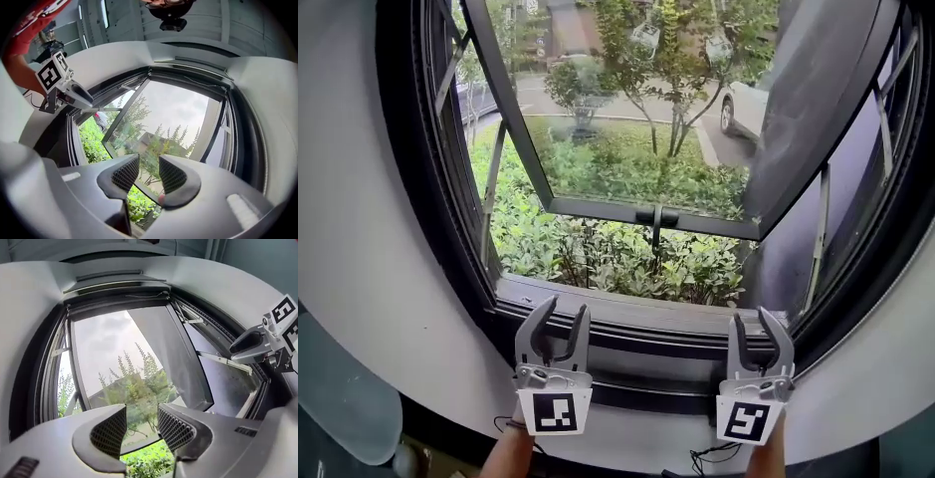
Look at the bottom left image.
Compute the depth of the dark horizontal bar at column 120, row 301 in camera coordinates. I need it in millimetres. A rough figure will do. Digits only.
482

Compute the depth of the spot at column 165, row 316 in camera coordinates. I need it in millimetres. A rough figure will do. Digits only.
614

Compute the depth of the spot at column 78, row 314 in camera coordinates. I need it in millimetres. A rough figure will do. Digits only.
416

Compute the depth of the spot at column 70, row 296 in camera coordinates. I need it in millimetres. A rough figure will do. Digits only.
386

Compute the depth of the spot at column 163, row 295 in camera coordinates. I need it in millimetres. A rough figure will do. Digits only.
569

